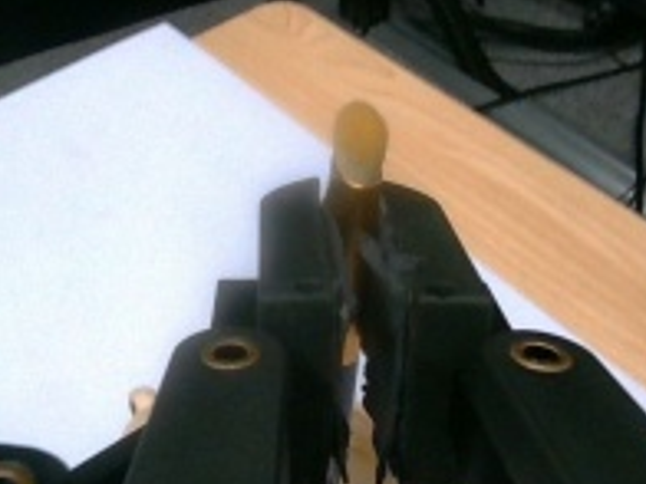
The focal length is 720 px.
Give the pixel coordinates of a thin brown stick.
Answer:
[360,146]

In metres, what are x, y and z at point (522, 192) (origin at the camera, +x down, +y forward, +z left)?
(-0.026, 0.379, -0.102)

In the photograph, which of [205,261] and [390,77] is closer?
[205,261]

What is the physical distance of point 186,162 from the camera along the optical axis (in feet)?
1.188

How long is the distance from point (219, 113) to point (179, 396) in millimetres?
337

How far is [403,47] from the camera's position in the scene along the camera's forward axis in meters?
1.458

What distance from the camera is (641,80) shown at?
4.509ft

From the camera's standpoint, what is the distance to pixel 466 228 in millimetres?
363

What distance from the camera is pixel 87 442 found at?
10.53 inches

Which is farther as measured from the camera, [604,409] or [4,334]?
[4,334]

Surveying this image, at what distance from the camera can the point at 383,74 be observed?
0.442 metres

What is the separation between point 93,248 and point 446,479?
10.73 inches

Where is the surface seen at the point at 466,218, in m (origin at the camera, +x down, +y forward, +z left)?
(-0.012, 0.367, -0.071)

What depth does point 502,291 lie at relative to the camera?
1.034 feet

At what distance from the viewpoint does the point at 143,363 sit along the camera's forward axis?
289mm

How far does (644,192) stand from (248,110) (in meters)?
0.968

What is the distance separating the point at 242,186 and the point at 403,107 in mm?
123

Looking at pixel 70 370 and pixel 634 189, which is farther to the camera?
pixel 634 189
